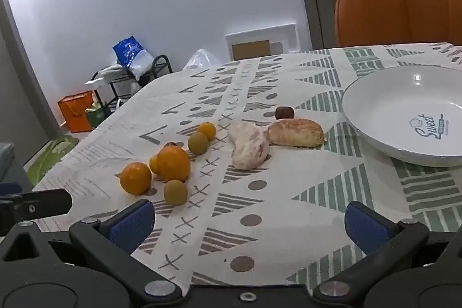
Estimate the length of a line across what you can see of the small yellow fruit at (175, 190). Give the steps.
Real size ≈ 2.6 cm
Edge pixels: (175, 180), (175, 205)
Size in pixels = 205 − 180 = 25 px
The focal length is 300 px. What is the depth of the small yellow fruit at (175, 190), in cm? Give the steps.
Distance = focal length × real size ÷ size in pixels = 300 × 2.6 ÷ 25 = 31.2 cm
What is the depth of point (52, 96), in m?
2.44
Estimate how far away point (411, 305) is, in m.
0.04
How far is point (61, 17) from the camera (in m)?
2.04
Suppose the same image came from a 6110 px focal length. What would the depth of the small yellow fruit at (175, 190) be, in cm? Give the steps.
Distance = focal length × real size ÷ size in pixels = 6110 × 2.6 ÷ 25 = 635.4 cm
